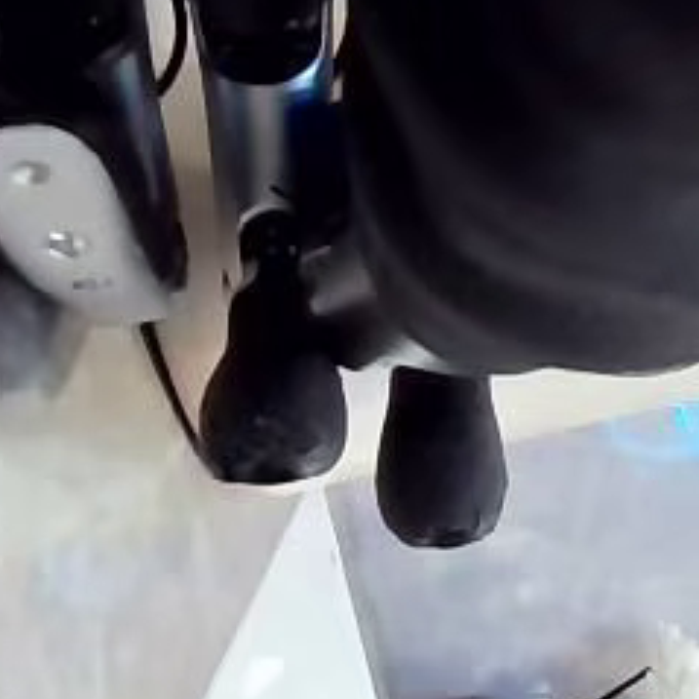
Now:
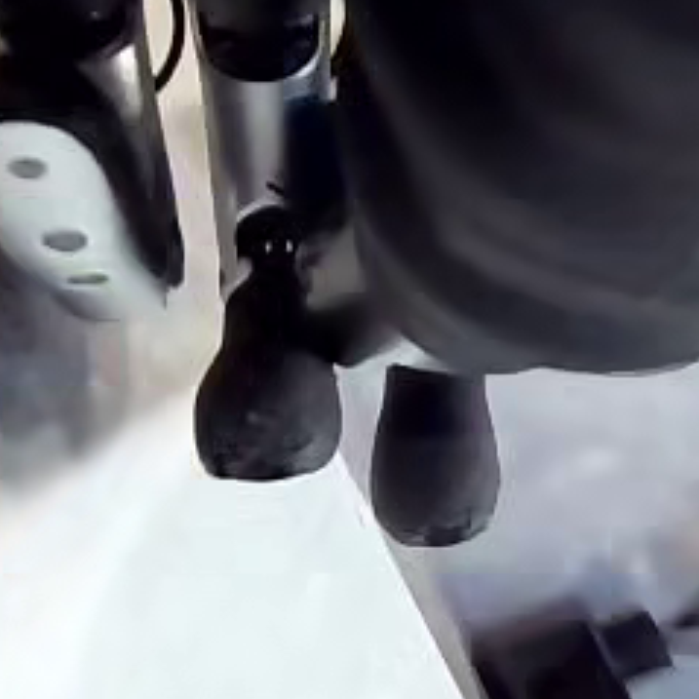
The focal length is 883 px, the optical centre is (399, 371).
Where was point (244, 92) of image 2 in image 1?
on the gripper
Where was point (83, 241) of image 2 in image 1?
on the gripper
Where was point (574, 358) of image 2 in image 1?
on the gripper
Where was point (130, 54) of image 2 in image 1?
on the gripper
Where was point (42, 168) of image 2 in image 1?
on the gripper
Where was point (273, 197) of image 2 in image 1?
on the gripper
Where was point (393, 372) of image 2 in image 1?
on the gripper
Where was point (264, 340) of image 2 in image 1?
on the gripper
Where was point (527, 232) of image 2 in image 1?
on the gripper
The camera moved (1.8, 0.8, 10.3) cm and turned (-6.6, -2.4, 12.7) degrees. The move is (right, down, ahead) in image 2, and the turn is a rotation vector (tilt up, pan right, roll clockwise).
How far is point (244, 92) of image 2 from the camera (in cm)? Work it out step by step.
Match in image 1: it moves with the camera, so can't triangulate
Estimated depth ≈ 11.2 cm
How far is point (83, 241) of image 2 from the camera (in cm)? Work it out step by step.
Match in image 1: it moves with the camera, so can't triangulate
Estimated depth ≈ 11.0 cm
